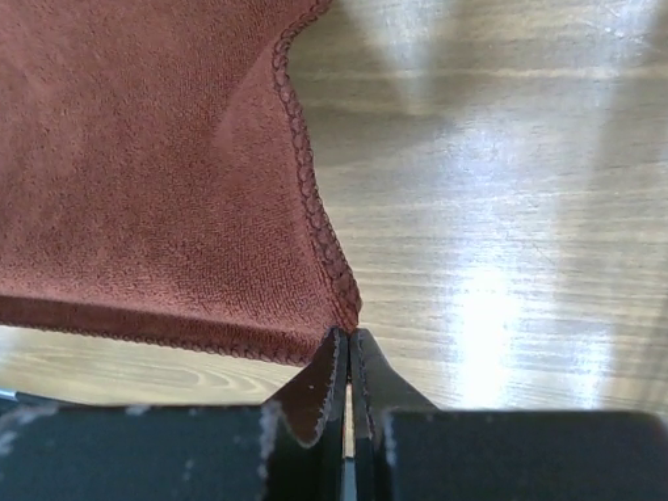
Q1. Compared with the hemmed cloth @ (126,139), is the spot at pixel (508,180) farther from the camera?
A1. Nope.

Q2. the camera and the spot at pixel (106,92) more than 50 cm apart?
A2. Nope.

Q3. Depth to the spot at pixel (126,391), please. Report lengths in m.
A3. 0.426

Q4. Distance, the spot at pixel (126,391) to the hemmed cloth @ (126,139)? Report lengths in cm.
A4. 27.1

